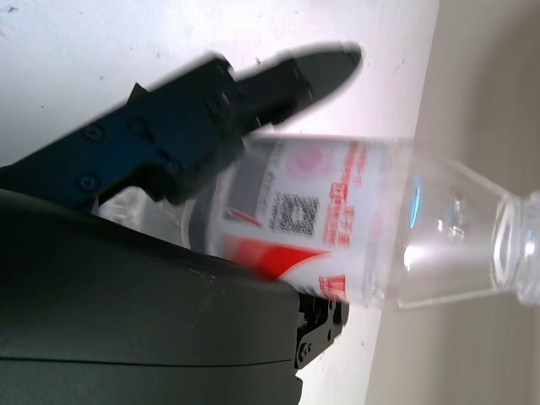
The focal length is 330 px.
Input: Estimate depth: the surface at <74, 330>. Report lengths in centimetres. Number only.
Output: 5.1
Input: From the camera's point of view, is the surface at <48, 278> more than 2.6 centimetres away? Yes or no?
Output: Yes.
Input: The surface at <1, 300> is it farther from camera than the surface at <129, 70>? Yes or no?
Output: No.
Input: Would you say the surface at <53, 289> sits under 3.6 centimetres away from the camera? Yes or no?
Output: No.
